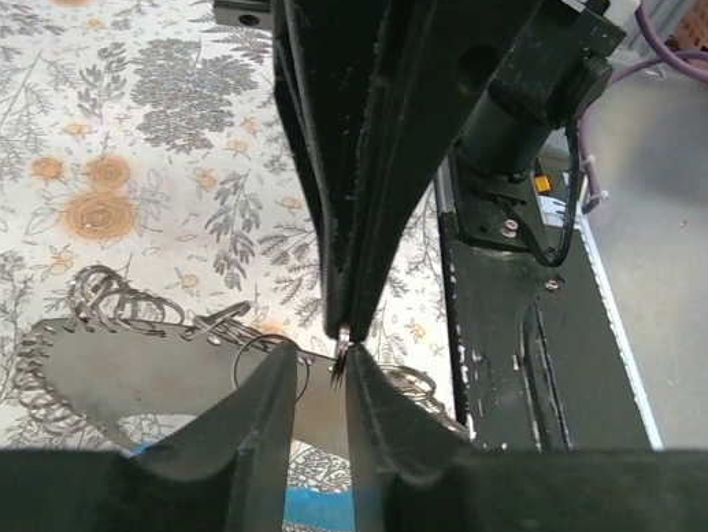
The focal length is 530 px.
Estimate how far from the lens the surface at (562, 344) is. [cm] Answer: Looks like 35.9 cm.
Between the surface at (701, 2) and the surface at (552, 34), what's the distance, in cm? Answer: Straight line: 48.6 cm.
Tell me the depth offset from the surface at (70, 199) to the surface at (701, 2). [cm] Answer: Approximately 34.2 cm.
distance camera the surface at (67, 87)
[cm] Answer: Close to 40.6 cm.
